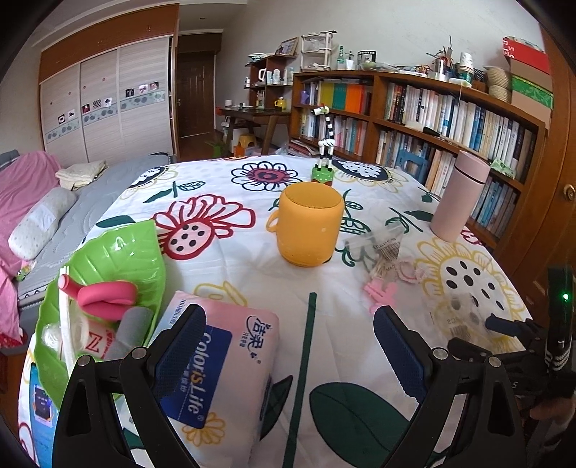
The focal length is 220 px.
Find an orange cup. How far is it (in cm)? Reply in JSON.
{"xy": [310, 223], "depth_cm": 21.5}
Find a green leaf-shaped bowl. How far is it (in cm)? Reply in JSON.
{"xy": [119, 248], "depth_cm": 22.2}
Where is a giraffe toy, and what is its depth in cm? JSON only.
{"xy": [324, 144], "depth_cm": 38.8}
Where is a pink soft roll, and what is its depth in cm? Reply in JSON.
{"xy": [104, 293], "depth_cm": 13.7}
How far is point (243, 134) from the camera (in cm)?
248.6
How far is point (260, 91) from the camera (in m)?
2.01
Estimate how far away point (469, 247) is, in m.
0.32
